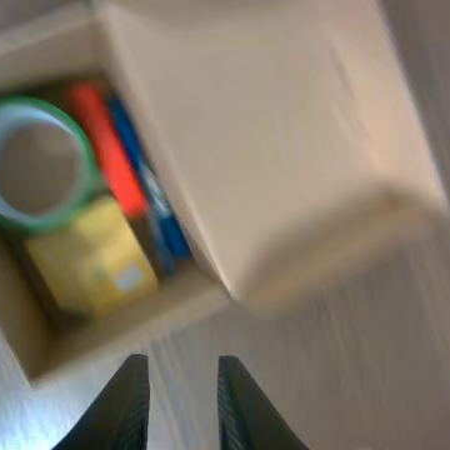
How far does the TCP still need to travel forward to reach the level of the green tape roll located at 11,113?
21.6 centimetres

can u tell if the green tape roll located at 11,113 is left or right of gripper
left

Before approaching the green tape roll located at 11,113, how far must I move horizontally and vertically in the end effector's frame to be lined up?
left 12.3 centimetres, up 2.4 centimetres

